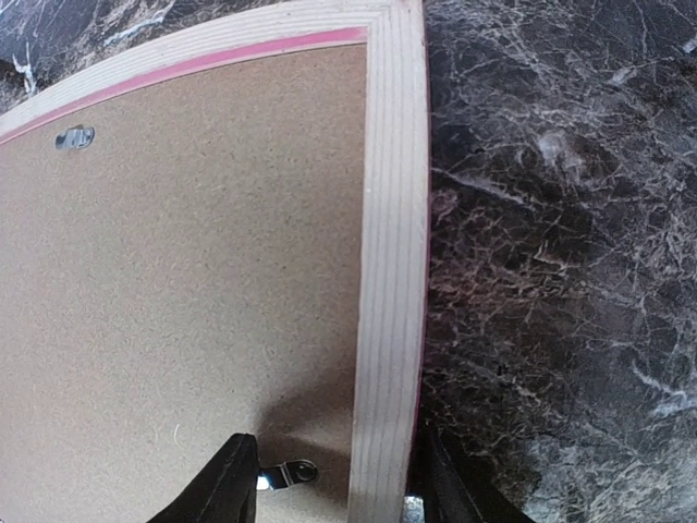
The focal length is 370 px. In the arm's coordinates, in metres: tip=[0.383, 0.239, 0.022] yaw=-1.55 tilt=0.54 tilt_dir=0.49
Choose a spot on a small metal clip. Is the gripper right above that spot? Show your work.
Small metal clip: pixel (286, 474)
Spot straight below the gripper: (340, 451)
Error right in the picture ≈ -0.015 m
Error up in the picture ≈ -0.009 m
Picture right, in the arm's axes = (cos(yaw), sin(yaw)) = (cos(-1.55), sin(-1.55)) = (0.021, -1.000)
Picture up, in the arm's axes = (-sin(yaw), cos(yaw)) = (1.000, 0.021)
Move = error right · picture right + error up · picture up = -0.015 · (0.021, -1.000) + (-0.009) · (1.000, 0.021) = (-0.009, 0.015) m
Target = tip + move = (0.383, 0.239) + (-0.009, 0.015) = (0.374, 0.254) m
Length of the move = √((-0.009)² + 0.015²) = 0.017 m
Lined up (within 0.02 m)? 0.017 < 0.02, so yes
